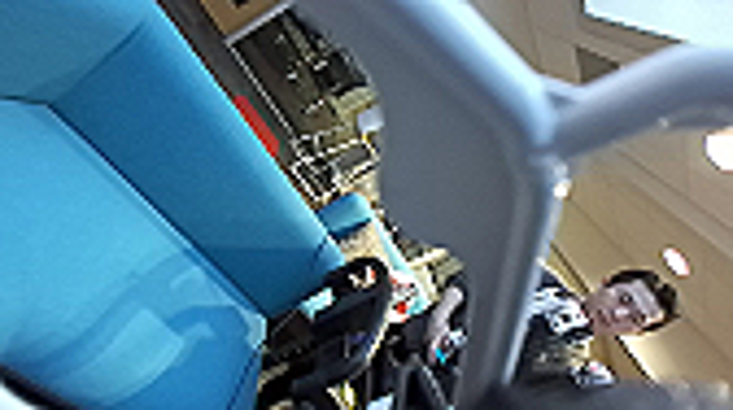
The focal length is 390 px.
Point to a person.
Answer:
(613,311)

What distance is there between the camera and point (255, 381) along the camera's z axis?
1.11 m

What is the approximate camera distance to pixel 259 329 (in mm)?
1244
